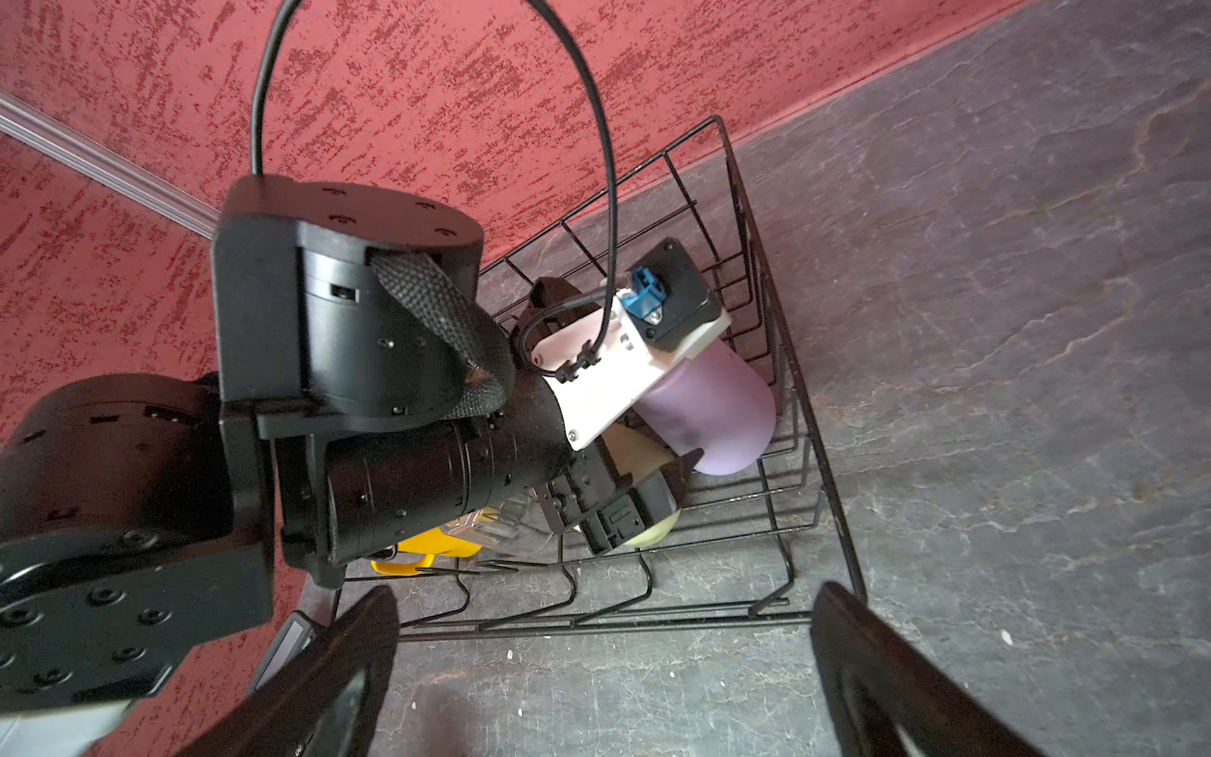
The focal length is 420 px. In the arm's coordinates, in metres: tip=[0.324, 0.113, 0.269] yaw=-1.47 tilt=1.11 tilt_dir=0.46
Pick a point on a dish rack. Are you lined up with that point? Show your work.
Dish rack: at (750, 516)
Spot straight below the gripper: (830, 632)
Error right in the image ≈ -0.039 m
Error up in the image ≈ 0.073 m
Image right, in the arm's axes = (cos(yaw), sin(yaw)) = (cos(-1.47), sin(-1.47)) = (0.101, -0.995)
Image up, in the arm's axes = (-sin(yaw), cos(yaw)) = (0.995, 0.101)
Move = error right × image right + error up × image up = -0.039 × (0.101, -0.995) + 0.073 × (0.995, 0.101) = (0.069, 0.046) m
Goal = tip + move = (0.324, 0.113) + (0.069, 0.046) = (0.393, 0.159) m
Length of the move = √(0.069² + 0.046²) = 0.083 m
Lined up (within 0.02 m)? 0.083 ≥ 0.02, so no
